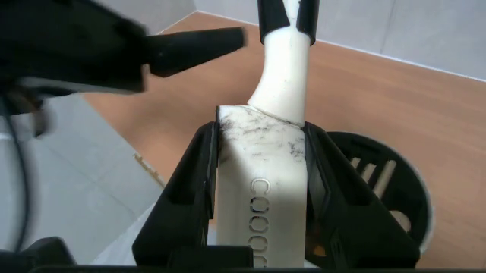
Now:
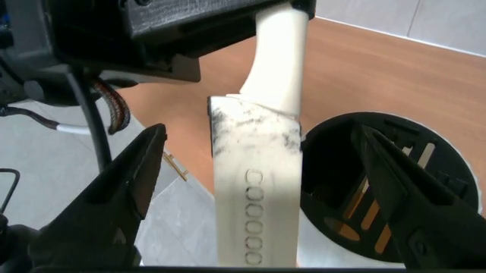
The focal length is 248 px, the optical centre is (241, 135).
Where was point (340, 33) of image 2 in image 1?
[319, 50]
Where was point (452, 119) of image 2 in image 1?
[423, 132]
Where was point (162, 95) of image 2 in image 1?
[146, 112]
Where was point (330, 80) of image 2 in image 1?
[310, 96]
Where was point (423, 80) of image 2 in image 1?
[396, 94]
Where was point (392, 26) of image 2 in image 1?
[366, 44]
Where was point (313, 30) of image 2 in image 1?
hidden
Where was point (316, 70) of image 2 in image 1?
hidden
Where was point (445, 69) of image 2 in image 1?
[415, 84]
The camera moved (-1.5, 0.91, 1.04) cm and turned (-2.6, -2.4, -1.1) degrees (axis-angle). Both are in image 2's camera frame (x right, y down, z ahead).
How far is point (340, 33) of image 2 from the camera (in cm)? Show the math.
In image 1: (319, 50)
Lens distortion: small
Without the rotation = (319, 50) rotated by (2.6, 2.4, 1.1) degrees = (334, 38)
Shift in x = 334 − 340 = -6 px, too small to triangulate
Depth ≈ 69.9 cm
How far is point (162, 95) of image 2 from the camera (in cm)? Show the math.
In image 1: (146, 112)
Lens distortion: small
Without the rotation = (146, 112) rotated by (2.6, 2.4, 1.1) degrees = (158, 99)
Shift in x = 158 − 162 = -4 px, too small to triangulate
Depth ≈ 70.4 cm
